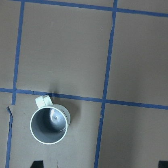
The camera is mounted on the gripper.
**Question:** Relative to the gripper, how far over to the left or right is the cup @ 49,125?
**Answer:** left by 0.107 meters

**Question:** how much further forward from fingertips to the cup @ 49,125
**Answer:** about 0.336 meters

